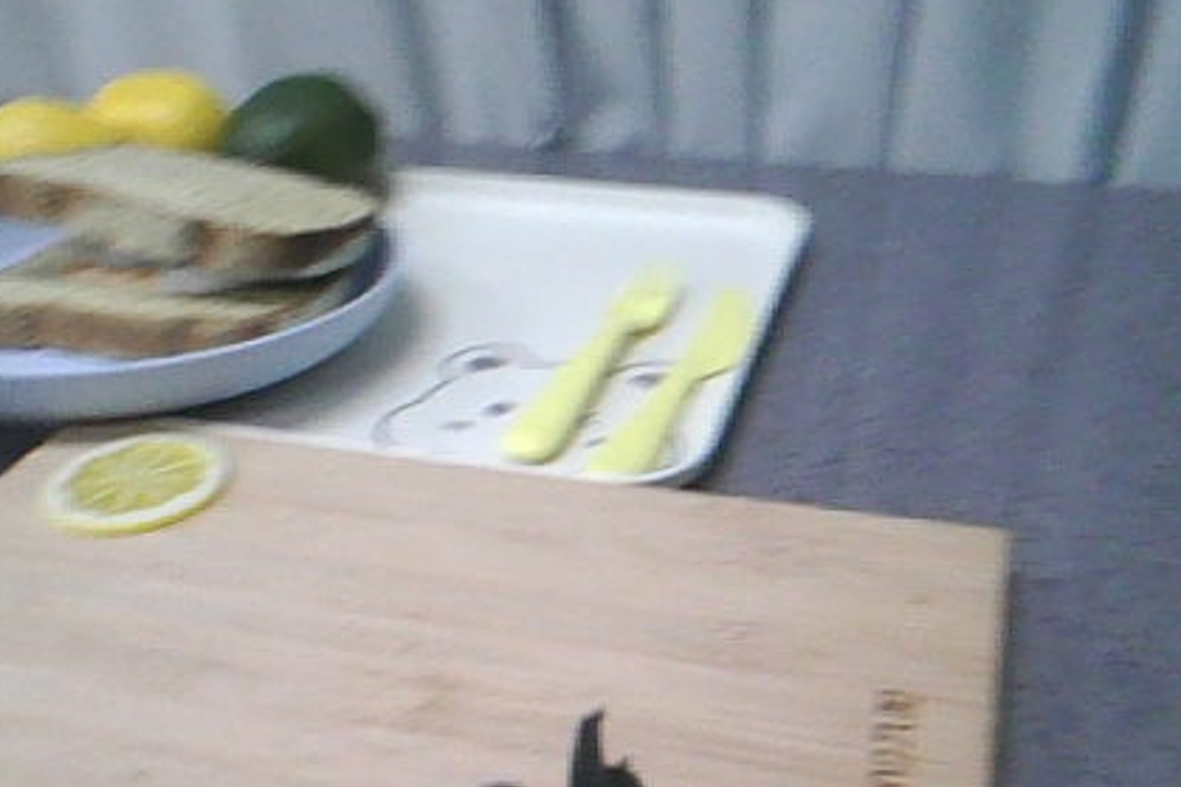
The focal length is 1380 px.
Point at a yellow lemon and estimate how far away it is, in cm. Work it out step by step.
Position in the image: (164, 108)
Edges: (89, 102), (226, 114)
Size in pixels = sqrt((226 - 89)^2 + (114 - 102)^2) = 138 px
Real size: about 6.6 cm
Depth = focal length * real size / size in pixels = 1380 * 6.6 / 138 = 66.0 cm
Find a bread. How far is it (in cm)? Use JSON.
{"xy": [221, 215], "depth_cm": 53.2}
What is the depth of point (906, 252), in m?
0.65
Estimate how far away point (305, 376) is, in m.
0.56
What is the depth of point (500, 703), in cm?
36.6
